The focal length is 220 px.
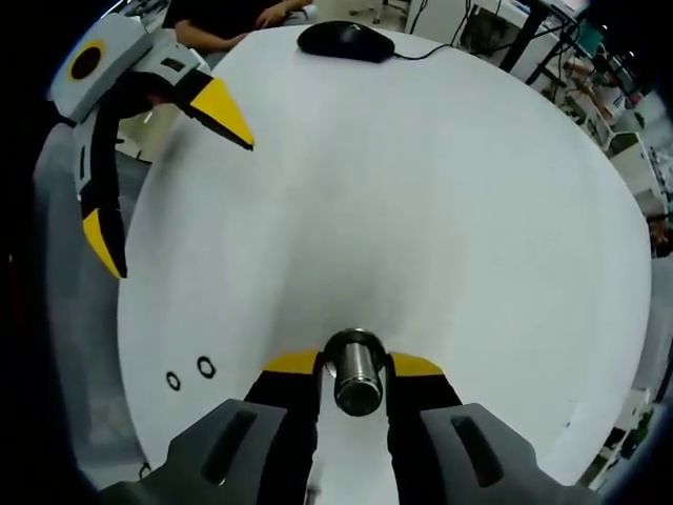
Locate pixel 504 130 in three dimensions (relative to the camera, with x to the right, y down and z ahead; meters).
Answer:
(0.164, -0.130, 0.158)

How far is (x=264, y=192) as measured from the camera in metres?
0.151

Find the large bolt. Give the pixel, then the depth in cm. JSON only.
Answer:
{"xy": [358, 386], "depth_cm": 7.4}

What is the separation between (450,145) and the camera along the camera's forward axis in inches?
6.08

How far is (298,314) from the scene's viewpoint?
14.0 centimetres

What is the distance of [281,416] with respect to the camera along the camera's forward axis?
0.166ft

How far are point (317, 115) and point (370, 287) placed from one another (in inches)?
5.73

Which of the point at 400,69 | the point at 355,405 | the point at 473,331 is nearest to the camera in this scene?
the point at 355,405

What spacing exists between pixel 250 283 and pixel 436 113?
0.210m

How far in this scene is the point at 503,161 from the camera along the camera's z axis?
0.153m

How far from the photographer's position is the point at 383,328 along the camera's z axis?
0.138 metres

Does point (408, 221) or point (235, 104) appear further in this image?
point (408, 221)

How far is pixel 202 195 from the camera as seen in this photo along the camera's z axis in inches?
5.99

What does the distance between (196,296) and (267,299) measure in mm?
62

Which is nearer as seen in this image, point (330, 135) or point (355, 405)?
point (355, 405)

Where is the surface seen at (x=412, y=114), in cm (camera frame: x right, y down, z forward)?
(5.9, -12.4, 15.9)

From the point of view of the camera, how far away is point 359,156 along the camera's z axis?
0.503ft

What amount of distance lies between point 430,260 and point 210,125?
0.163 metres
